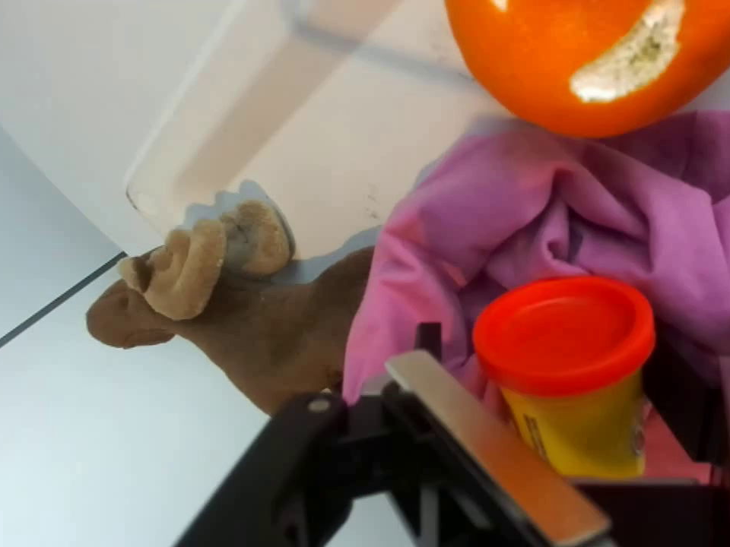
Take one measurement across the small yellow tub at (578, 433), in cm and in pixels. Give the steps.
True size ≈ 3.9 cm
Edge pixels: (486, 372), (642, 379)
Apparent size = √((642 − 486)² + (379 − 372)²) = 156 px
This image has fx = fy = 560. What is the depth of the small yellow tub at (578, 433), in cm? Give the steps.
Distance = focal length × true size ÷ apparent size = 560 × 3.9 ÷ 156 = 14.0 cm
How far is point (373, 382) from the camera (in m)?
0.125
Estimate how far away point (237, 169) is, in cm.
26.4
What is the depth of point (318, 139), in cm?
23.5
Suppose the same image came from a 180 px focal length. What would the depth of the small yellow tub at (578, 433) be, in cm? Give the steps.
Distance = focal length × true size ÷ apparent size = 180 × 3.9 ÷ 156 = 4.5 cm
